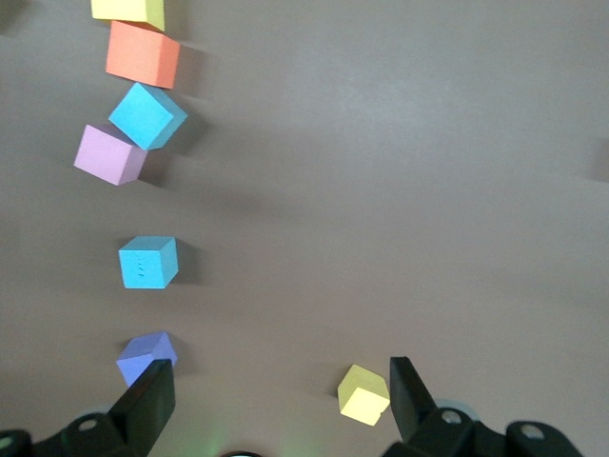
**Question:** Is the light blue block at (147, 114) situated farther than 0.9 m from the tips of the gripper's fingers, straight-line? Answer yes or no.
**Answer:** No

**Question:** The gripper won't move. Which way, right or left in this image, does the purple block at (108, 156) have to travel to get in line with it?
**Answer:** Right

**Question:** Judging by the image, which way, down or up, should the light blue cube at (148, 257) go to reach the light blue block at (147, 114)?
**Answer:** Up

**Question:** On the screen, to get to the purple block at (108, 156), which vertical direction does the light blue cube at (148, 257) need to take?
**Answer:** Up

**Question:** Horizontally, is the gripper to the left or right of the light blue cube at (148, 257) in the frame?
**Answer:** Right

